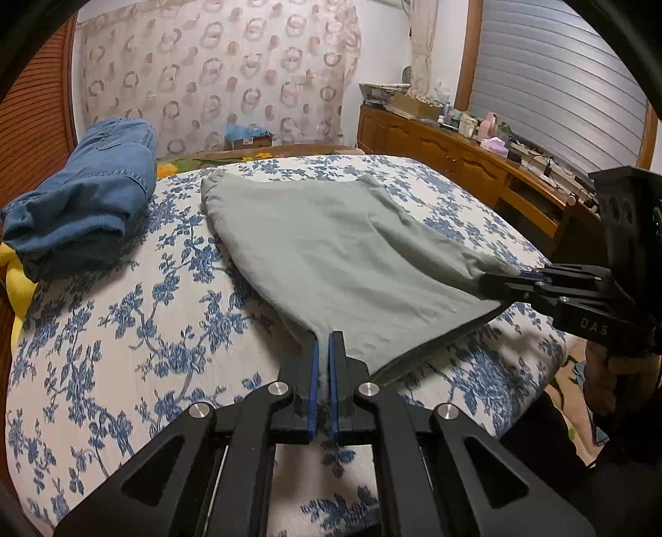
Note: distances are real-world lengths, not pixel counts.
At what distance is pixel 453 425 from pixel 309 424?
42mm

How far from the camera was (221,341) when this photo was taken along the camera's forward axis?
160 mm

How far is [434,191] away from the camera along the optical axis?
1.275ft

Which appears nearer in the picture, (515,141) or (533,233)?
(533,233)

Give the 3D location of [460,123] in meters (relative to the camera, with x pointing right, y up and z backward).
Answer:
(1.007, 1.146, -1.431)

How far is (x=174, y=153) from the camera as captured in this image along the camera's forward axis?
160.1 centimetres

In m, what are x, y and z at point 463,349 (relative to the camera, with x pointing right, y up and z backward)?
(0.107, -0.055, -0.172)

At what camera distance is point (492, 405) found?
13.6 cm

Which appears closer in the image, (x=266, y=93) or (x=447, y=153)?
(x=447, y=153)

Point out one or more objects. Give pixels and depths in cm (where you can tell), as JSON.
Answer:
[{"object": "grey pants", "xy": [331, 252]}, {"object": "bed", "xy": [124, 331], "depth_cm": 15.1}]

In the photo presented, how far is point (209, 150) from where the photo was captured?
5.642 ft

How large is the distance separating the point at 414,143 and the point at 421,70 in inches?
31.01

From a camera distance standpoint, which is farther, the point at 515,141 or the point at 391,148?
the point at 391,148

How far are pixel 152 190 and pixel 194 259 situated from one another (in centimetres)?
12.8

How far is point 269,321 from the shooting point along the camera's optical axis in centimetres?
17.7

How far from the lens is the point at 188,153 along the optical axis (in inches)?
65.33

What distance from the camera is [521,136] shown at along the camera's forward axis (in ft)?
3.749

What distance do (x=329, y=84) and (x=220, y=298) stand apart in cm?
222.7
